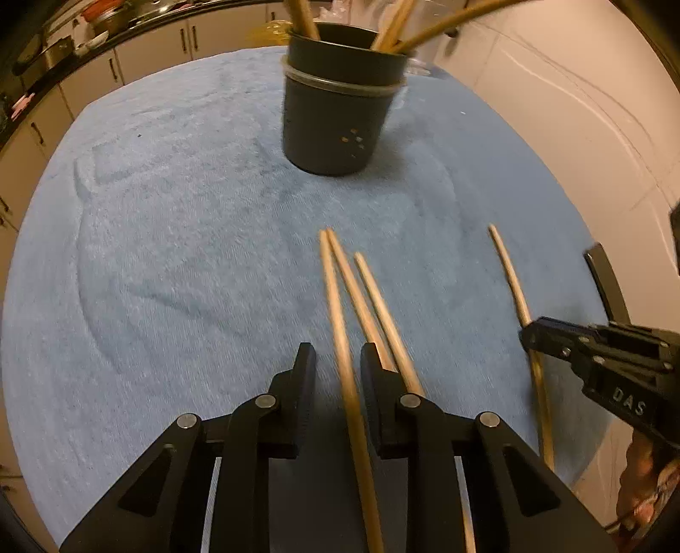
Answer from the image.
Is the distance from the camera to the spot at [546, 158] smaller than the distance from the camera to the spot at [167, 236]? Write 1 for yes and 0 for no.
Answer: 0
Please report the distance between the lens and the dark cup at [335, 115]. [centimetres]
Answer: 13.3
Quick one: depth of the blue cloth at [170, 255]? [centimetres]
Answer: 13.4
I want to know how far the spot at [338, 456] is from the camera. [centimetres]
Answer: 10.6
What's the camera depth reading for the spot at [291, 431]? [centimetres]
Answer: 6.9
